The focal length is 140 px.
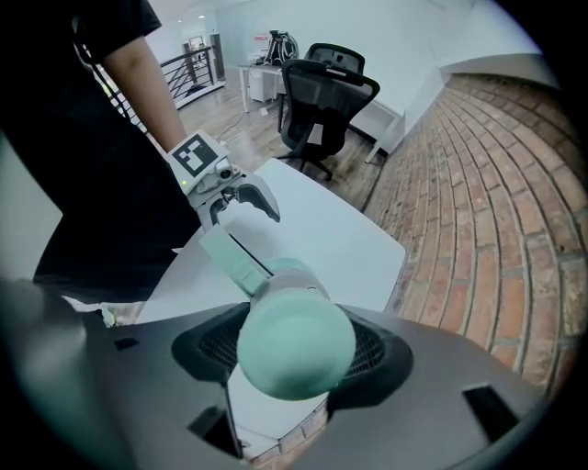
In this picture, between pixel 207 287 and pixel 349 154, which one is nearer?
pixel 207 287

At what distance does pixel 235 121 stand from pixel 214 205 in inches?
87.36

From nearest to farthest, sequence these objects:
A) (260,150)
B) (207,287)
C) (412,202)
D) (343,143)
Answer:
(207,287) → (412,202) → (343,143) → (260,150)

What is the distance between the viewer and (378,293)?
1.188 ft

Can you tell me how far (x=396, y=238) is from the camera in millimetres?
514

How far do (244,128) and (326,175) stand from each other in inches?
50.75

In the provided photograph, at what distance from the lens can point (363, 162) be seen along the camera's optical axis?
1.53 m

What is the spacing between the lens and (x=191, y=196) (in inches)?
7.57

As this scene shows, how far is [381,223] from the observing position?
0.73 meters

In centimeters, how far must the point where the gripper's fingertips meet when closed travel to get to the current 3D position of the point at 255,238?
28.6

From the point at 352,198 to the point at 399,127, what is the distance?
1.22 m

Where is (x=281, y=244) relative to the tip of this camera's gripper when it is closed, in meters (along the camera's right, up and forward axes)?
(-0.016, 0.035, 0.270)

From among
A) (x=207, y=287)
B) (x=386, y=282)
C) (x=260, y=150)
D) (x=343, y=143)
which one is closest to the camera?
(x=207, y=287)

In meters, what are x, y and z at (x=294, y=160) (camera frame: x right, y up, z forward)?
(0.048, 0.857, 1.403)

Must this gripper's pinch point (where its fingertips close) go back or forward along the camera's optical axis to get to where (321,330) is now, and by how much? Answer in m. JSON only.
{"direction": "back", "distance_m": 0.061}

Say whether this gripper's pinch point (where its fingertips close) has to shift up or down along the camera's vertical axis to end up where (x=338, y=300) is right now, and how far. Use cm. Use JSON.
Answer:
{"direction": "down", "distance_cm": 11.7}

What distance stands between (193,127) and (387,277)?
2.78m

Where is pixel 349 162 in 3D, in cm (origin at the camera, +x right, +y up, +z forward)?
(72.2, 91.7, 149.1)

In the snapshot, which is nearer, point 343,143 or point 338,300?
point 338,300

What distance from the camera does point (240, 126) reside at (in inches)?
60.93

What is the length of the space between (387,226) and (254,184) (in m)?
0.71

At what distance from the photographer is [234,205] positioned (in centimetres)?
39.7

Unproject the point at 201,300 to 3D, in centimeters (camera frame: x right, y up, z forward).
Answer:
(-23.0, -16.2, 30.8)

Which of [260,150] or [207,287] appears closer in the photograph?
[207,287]

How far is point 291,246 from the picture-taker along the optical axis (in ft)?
1.24

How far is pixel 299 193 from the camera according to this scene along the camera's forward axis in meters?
0.43
